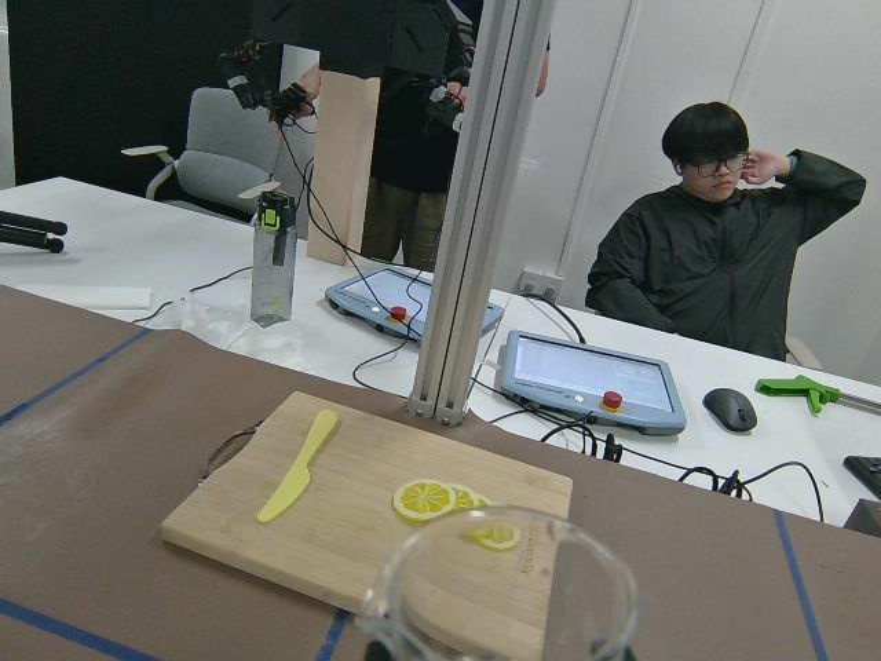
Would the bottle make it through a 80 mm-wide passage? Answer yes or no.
yes

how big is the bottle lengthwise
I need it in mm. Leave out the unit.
225

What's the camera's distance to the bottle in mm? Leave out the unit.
1001

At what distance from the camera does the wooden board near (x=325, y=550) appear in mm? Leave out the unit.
538

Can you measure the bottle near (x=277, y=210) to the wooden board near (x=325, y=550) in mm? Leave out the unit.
617

